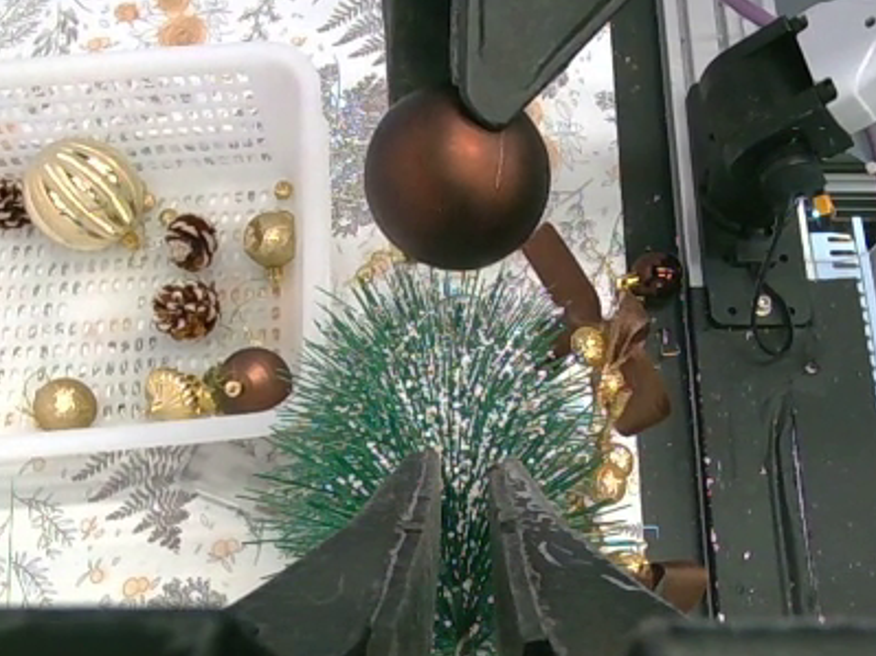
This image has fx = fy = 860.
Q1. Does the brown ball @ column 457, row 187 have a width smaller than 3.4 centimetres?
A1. no

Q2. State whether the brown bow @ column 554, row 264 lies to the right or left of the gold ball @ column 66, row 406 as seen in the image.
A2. right

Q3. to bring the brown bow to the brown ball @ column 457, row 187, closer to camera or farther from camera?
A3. closer

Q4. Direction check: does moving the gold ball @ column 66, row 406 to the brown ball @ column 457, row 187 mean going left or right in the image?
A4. right

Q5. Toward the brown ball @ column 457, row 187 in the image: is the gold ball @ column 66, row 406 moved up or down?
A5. up

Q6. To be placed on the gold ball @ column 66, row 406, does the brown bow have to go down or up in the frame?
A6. down

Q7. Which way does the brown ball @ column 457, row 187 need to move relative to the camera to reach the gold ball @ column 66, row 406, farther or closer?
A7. farther

